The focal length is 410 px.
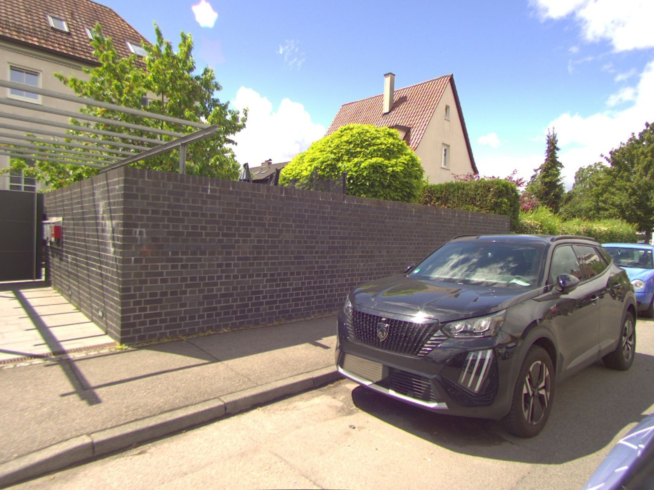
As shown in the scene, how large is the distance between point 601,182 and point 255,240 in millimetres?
32015

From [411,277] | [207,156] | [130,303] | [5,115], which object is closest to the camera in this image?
[411,277]

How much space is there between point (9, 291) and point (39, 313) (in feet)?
7.34

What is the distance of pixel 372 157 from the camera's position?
30.3ft

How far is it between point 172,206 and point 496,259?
4.04 metres

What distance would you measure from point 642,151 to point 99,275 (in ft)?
109

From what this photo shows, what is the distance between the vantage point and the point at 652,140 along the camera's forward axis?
93.4 ft

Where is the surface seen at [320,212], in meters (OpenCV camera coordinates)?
(-0.11, -0.52, 6.58)

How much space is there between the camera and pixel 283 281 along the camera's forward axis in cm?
614

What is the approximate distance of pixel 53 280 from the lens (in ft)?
25.8

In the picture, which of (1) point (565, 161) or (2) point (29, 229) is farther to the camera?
(1) point (565, 161)

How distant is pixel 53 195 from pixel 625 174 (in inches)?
1323

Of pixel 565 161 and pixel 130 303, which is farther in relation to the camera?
pixel 565 161

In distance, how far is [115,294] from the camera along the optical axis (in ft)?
15.7

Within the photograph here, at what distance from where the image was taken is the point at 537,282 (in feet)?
12.0

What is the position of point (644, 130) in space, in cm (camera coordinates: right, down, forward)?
(2187, -762, 2907)

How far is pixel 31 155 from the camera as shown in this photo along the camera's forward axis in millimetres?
8376

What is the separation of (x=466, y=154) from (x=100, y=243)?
82.0 ft

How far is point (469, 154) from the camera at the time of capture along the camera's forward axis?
2678cm

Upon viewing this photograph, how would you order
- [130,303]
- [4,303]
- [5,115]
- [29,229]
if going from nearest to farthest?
[130,303]
[5,115]
[4,303]
[29,229]

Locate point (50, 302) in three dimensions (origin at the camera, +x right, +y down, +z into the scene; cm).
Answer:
(-456, 91, 647)

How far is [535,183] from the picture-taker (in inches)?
844

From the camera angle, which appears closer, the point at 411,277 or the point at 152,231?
the point at 411,277
